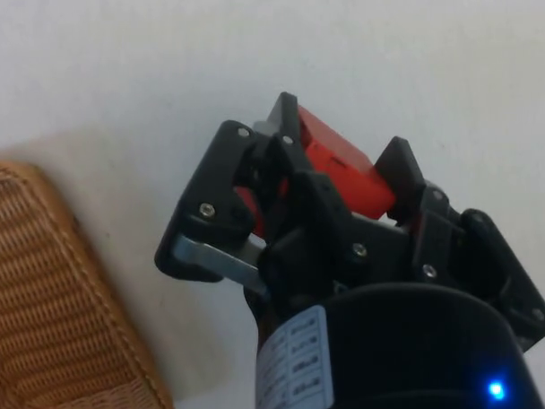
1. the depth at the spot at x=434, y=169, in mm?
472mm
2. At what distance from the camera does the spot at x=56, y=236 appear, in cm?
41.0cm
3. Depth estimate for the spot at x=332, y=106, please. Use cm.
44.2cm
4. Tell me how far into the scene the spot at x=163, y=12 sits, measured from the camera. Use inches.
15.9in
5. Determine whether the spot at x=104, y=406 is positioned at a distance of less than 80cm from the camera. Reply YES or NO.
YES
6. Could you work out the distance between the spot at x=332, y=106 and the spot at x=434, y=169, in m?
0.108m
